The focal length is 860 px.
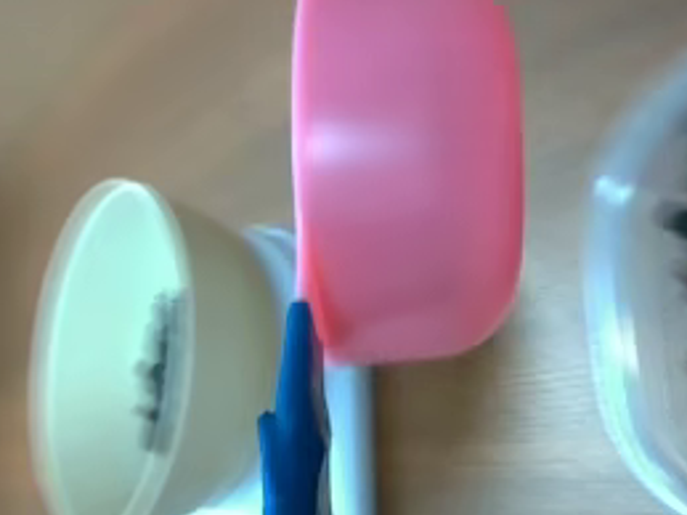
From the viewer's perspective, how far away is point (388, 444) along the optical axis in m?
0.381

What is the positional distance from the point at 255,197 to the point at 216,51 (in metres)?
0.122

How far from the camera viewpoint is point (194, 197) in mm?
560

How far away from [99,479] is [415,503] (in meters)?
0.170

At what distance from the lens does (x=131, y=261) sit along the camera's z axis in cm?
45.5

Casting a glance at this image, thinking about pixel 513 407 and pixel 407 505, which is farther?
pixel 407 505

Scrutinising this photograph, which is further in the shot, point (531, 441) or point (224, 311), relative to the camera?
point (224, 311)

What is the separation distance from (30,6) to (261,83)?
29.0cm

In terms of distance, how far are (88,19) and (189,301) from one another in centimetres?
45.7

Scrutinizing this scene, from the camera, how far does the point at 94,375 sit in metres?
0.464

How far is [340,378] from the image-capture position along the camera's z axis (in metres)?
0.382

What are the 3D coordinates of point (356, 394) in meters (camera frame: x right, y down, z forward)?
(0.006, 0.061, 0.382)

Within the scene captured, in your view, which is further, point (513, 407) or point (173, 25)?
point (173, 25)

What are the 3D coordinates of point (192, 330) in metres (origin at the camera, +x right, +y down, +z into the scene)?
(-0.059, 0.029, 0.331)

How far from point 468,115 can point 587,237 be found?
20.2 centimetres

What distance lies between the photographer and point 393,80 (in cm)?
12.2

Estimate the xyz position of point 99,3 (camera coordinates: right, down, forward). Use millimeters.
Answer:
(-195, -201, 692)

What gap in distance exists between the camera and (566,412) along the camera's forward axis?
1.011 ft

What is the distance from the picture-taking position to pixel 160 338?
47.4 cm

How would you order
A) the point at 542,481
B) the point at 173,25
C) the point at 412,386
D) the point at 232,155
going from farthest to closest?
the point at 173,25 > the point at 232,155 > the point at 412,386 > the point at 542,481

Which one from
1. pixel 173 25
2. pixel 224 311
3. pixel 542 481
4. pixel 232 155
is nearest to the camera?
pixel 542 481

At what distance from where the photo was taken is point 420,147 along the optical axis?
120 millimetres
